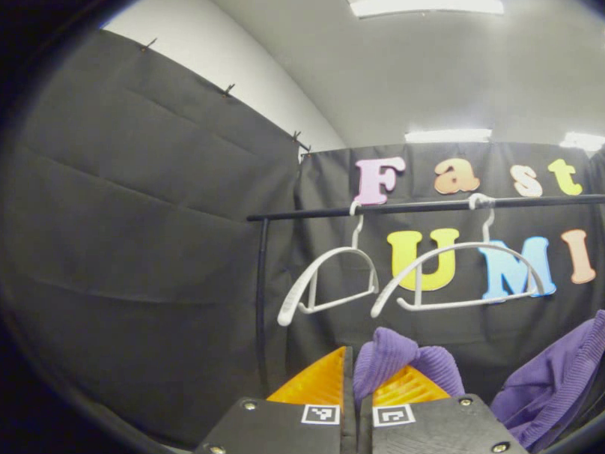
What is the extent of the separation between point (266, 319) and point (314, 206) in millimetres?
709

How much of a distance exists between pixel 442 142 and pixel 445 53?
4.245 feet

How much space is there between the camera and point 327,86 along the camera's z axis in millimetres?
2216

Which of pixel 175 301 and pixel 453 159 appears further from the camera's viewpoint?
pixel 453 159

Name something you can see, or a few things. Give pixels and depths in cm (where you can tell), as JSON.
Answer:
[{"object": "black rail", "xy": [448, 206], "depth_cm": 35.7}, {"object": "upright post", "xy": [260, 294], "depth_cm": 55.7}, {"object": "purple ribbed garment", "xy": [549, 384]}]

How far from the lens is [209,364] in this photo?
771 mm

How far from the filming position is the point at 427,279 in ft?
2.793

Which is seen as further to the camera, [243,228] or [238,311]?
[243,228]

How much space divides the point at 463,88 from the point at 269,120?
78.88 inches

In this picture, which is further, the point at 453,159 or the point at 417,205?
the point at 453,159

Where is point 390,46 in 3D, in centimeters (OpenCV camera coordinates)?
(68.5, -188.7, 148.8)

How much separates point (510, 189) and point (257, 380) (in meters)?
1.609

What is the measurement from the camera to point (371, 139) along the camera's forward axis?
10.128 feet

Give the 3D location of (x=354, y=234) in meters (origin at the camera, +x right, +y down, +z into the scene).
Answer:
(0.101, 0.018, 0.458)

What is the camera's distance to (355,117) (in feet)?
8.767

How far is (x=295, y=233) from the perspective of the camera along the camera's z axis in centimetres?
126.6

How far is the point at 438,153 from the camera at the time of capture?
3.668ft

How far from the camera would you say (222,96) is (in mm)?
1055
